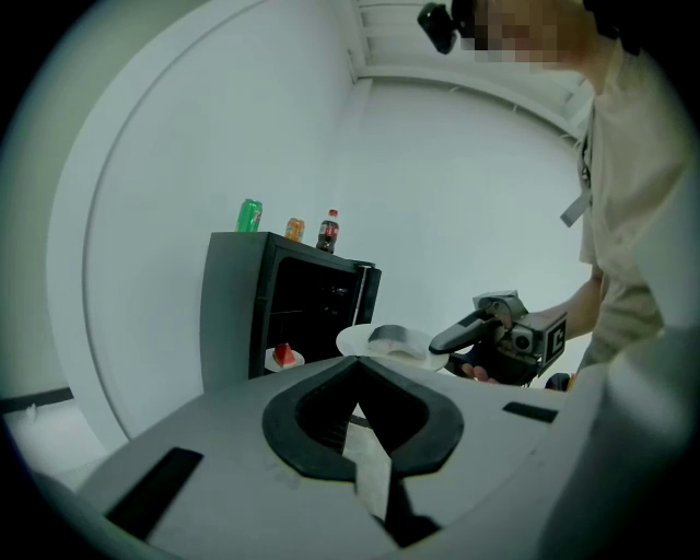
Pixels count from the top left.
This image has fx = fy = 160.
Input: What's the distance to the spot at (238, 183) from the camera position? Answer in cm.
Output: It's about 46.7 cm away.
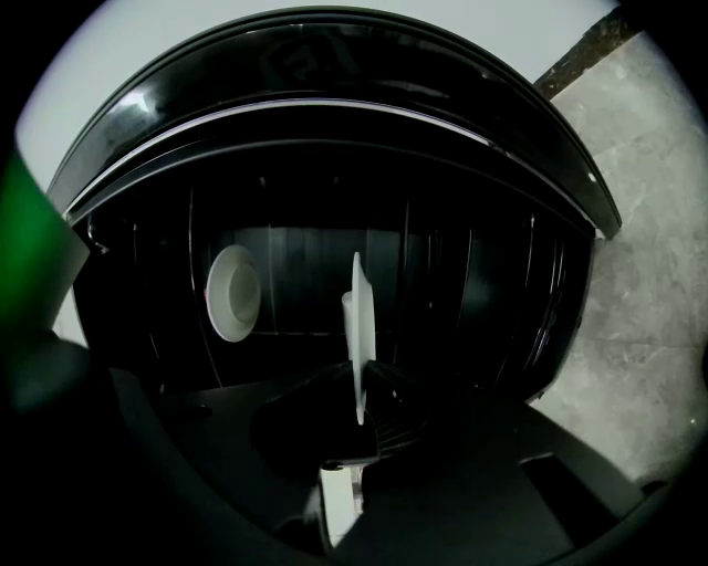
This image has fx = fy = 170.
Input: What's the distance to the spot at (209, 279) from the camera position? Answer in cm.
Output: It's about 16.1 cm away.
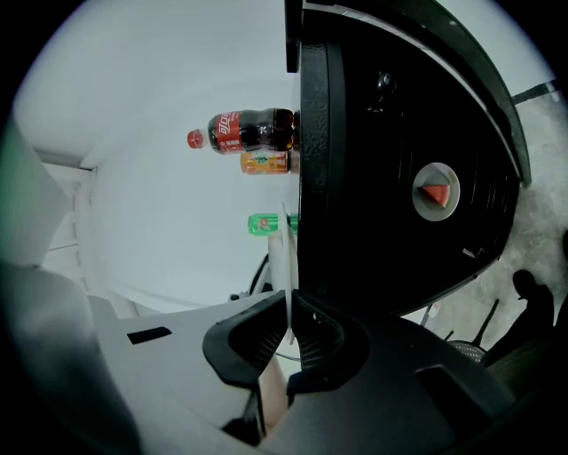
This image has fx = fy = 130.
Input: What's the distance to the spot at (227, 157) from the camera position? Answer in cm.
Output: It's about 46.7 cm away.
